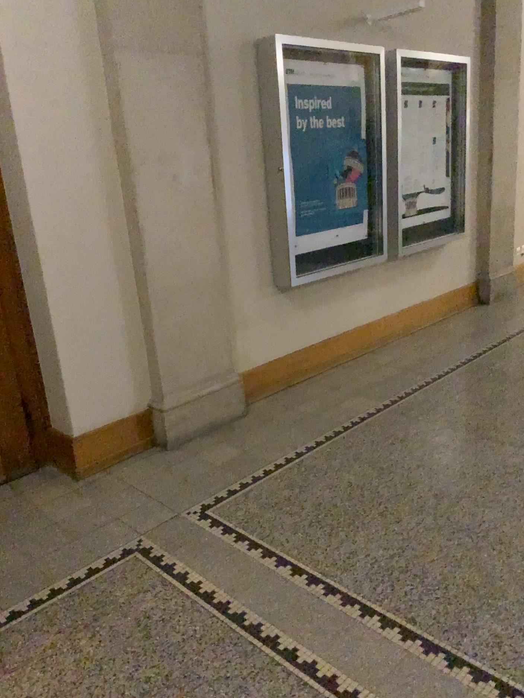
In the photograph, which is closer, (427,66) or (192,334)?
(192,334)

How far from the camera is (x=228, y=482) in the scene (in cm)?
295

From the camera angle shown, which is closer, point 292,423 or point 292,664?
point 292,664

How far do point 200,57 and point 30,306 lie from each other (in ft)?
5.27

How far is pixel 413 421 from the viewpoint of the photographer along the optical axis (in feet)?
11.3

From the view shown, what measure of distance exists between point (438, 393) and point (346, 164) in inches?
67.1

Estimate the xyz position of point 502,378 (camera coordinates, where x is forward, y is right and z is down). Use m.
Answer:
(3.92, 1.59, 0.20)

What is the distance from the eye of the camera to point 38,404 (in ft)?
10.3

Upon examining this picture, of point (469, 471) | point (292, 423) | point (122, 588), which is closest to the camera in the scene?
point (122, 588)

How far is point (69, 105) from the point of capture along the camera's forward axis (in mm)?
2768

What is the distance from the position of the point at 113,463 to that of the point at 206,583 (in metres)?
1.20

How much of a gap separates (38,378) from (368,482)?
5.79 feet

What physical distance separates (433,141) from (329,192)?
1435mm

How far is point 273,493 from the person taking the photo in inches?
111

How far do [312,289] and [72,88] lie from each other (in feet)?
6.93

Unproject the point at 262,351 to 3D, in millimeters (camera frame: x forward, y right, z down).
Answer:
(3976, 2, 15)

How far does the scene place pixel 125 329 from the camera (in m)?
3.20

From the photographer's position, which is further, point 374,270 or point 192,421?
point 374,270

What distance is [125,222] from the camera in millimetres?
3086

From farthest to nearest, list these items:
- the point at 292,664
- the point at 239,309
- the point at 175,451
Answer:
the point at 239,309, the point at 175,451, the point at 292,664

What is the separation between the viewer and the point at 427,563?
7.32 ft

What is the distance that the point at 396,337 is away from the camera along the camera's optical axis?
4892mm

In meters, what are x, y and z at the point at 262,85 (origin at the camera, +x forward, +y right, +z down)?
(3.51, 0.00, -1.57)
